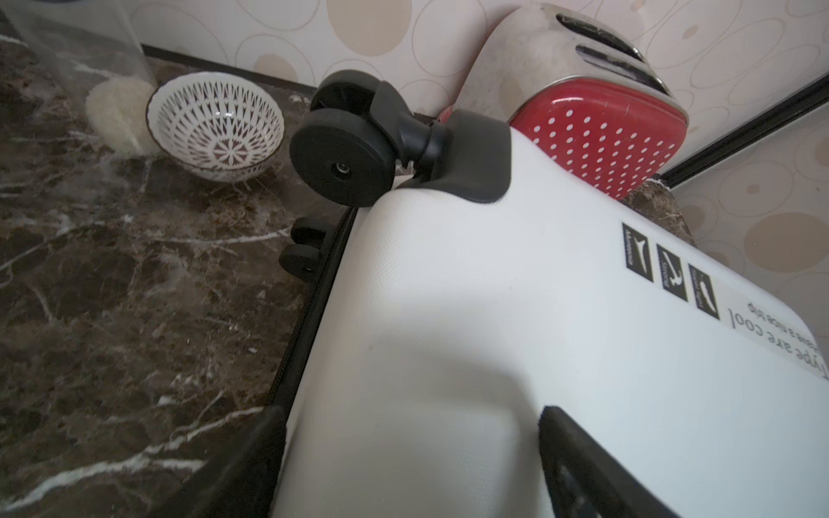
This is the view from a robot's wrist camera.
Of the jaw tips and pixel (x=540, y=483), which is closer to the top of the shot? the jaw tips
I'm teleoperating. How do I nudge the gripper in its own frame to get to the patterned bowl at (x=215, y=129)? left: 211 mm, up: 63 mm, forward: 276 mm
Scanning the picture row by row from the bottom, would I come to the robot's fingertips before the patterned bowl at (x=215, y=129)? yes
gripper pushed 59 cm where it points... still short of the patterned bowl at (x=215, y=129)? no
